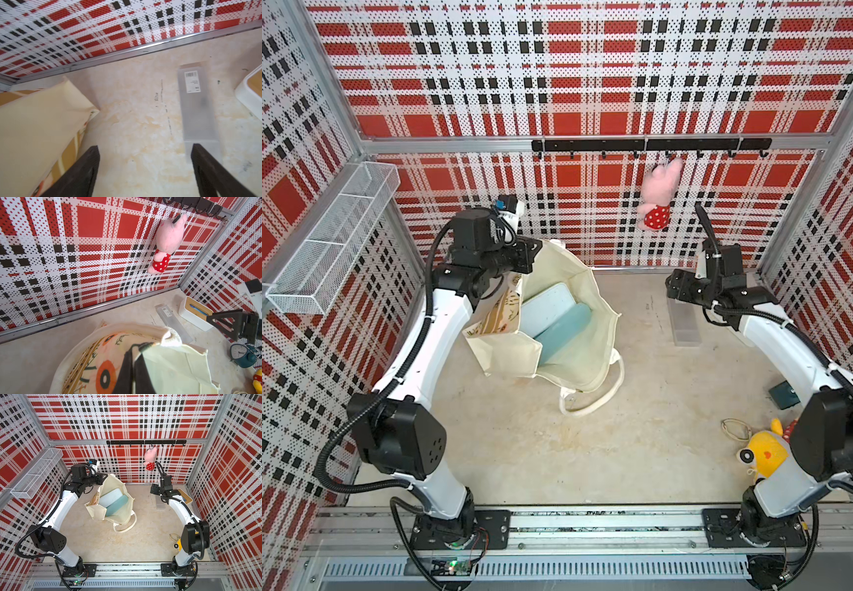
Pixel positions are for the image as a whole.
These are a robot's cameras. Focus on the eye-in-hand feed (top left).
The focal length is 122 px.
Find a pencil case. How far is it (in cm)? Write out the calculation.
Location: (196, 107)
Edges: (181, 116), (213, 112)
Span in the image = √((213 - 181)² + (116 - 112)²) = 32 px
Physical span ≈ 7.5 cm
Depth = focal length × physical span / span in the image = 122 × 7.5 / 32 = 28.6 cm
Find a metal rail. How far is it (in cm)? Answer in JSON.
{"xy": [138, 53], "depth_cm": 43.8}
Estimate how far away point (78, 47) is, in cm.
48.7
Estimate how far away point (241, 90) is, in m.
0.26
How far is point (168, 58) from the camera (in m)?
0.39
